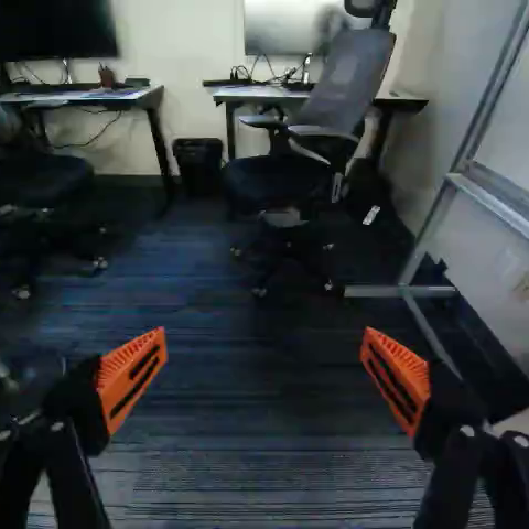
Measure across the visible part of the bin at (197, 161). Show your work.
Actual size ≈ 43.5 cm
Edges: (197, 138), (197, 196)
Size in pixels = 196 − 138 = 58 px
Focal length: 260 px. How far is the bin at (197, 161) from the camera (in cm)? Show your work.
Distance = focal length × actual size / size in pixels = 260 × 43.5 / 58 = 195.0 cm
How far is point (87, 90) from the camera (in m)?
1.616
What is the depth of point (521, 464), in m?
0.089
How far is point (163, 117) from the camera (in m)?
1.991
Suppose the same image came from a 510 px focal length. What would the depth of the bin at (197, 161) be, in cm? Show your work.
Distance = focal length × actual size / size in pixels = 510 × 43.5 / 58 = 382.5 cm
